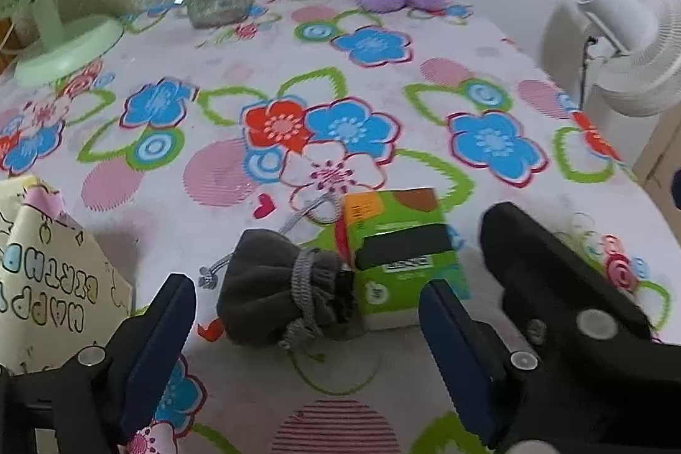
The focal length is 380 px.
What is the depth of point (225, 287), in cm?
17.1
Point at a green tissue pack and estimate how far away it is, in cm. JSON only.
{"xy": [403, 262], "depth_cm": 17.3}
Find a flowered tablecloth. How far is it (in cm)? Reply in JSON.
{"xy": [332, 436], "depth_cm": 14.2}
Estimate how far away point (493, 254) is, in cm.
8.6
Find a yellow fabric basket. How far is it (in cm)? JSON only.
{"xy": [46, 293], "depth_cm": 11.2}
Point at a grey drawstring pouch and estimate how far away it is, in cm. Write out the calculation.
Pixel: (285, 287)
Edge pixels: (223, 280), (356, 311)
Size in pixels = √((356 − 223)² + (311 − 280)²) = 137 px
Real size ≈ 6.3 cm
Distance from the camera = focal length × real size / size in pixels = 380 × 6.3 / 137 = 17.5 cm
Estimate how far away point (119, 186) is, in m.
0.255
